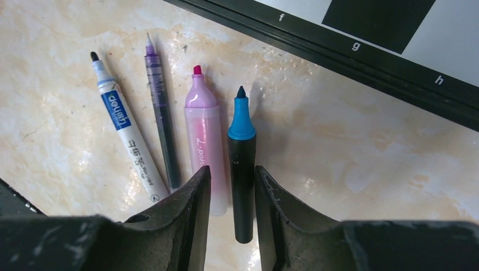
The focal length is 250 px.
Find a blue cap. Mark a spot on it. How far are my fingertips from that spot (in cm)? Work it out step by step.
Where the fingertips would meet: pixel (233, 170), depth ~ 14.9 cm
Blue cap: pixel (242, 132), depth ~ 13.1 cm
Forward = object depth - fingertip depth = 13.1 - 14.9 = -1.8 cm
Right of the fingertips ~ 0.5 cm
Down from the fingertips ~ -2.3 cm
Distance = sqrt(forward**2 + right**2 + down**2) = sqrt((-1.8)**2 + 0.5**2 + (-2.3)**2) = 3.0 cm
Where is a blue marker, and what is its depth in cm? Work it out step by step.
Position in the image: (108, 87)
Opposite edges: (117, 130), (135, 122)
Size in the image = sqrt((135 - 117)**2 + (130 - 122)**2) = 20 px
Real size ~ 1.4 cm
Depth = focal length * real size / size in the image = 250 * 1.4 / 20 = 17.5 cm
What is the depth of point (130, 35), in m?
0.17
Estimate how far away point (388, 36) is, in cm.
10.0
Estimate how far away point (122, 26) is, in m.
0.17
